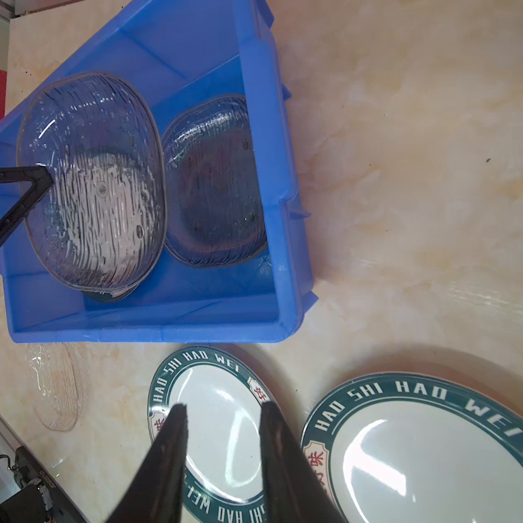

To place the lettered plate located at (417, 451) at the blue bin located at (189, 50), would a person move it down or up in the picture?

up

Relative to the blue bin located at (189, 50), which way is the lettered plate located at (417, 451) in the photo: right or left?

right

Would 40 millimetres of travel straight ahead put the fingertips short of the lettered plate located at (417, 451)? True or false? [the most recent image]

True.

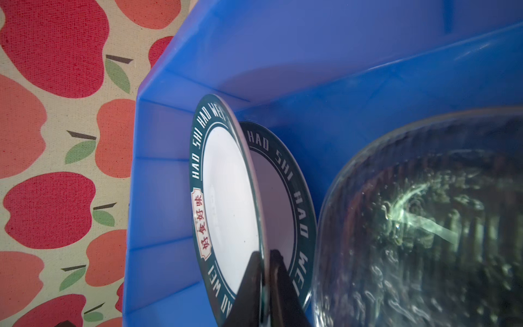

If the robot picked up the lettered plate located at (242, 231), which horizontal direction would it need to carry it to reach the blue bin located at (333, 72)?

right

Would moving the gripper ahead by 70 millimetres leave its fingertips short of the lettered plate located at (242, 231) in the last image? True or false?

False.

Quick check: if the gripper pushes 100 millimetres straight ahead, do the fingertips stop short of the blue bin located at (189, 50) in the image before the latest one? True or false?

True.

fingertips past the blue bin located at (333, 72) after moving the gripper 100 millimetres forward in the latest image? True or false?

True.

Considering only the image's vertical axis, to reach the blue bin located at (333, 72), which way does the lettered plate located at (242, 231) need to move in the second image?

up

